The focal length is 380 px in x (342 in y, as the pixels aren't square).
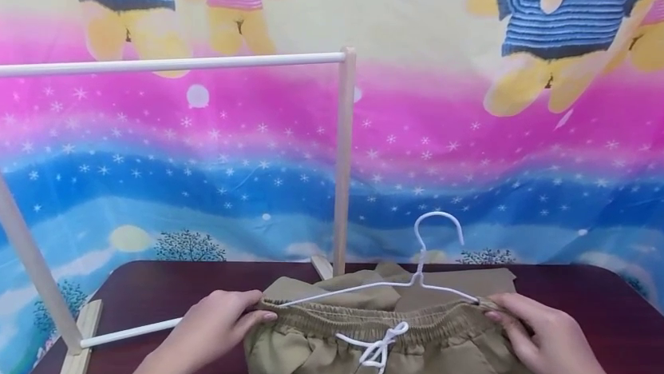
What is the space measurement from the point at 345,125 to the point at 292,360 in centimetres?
34.3

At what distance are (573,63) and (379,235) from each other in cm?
41.7

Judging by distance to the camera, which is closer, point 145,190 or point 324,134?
point 324,134

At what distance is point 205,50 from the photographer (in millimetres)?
572

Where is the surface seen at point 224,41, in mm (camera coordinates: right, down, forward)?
(-166, -247, 575)

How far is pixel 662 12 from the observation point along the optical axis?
56.5cm

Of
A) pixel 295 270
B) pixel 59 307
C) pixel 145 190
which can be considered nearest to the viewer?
pixel 59 307

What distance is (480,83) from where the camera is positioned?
1.752 feet

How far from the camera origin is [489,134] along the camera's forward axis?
579 millimetres

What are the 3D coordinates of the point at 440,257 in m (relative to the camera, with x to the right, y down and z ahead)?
(0.223, 0.163, 0.784)

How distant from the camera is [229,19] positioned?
55.8cm

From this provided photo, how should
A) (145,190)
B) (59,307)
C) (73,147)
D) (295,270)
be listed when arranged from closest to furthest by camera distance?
(59,307) → (73,147) → (145,190) → (295,270)

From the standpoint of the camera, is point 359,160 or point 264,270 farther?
point 264,270

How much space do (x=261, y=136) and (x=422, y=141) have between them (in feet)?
0.89

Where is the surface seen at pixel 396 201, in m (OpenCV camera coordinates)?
(0.111, 0.027, 0.656)

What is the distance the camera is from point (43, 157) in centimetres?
55.2

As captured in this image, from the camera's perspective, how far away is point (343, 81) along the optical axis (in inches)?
19.50

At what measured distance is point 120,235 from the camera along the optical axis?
0.71m

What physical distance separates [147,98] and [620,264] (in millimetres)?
944

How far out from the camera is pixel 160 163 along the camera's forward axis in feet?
2.08

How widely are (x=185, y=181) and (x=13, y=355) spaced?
361 mm

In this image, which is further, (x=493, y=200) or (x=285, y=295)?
(x=493, y=200)

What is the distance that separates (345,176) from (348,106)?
0.372 ft
